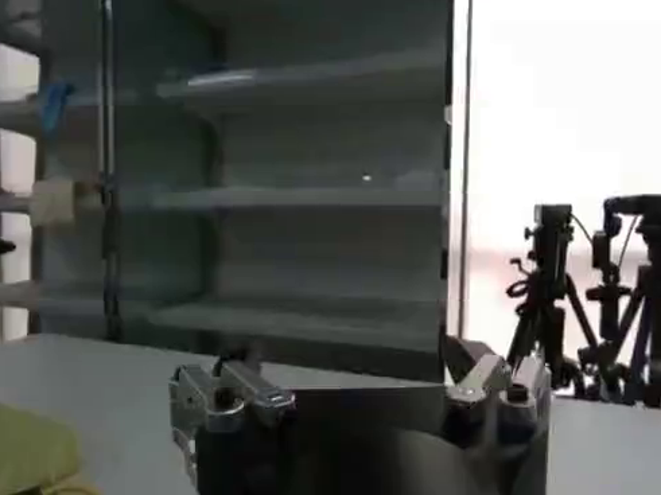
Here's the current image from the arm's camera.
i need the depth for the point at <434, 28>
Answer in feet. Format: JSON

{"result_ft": 4.7}

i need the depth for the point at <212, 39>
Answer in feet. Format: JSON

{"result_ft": 5.5}

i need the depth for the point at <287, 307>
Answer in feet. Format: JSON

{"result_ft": 4.7}

